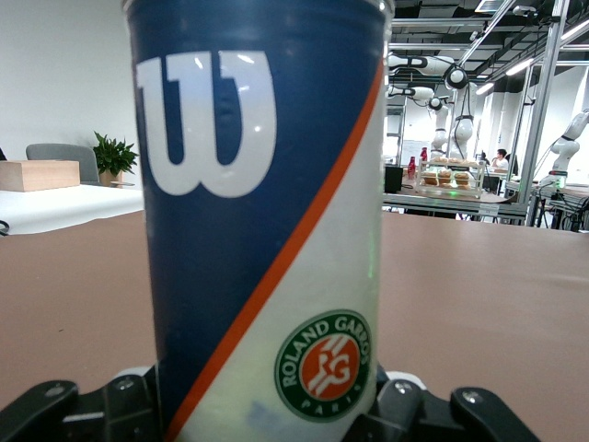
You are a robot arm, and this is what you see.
Estimate the distance from the fingertips to the can located at x=261, y=211. Answer: 0.112 metres
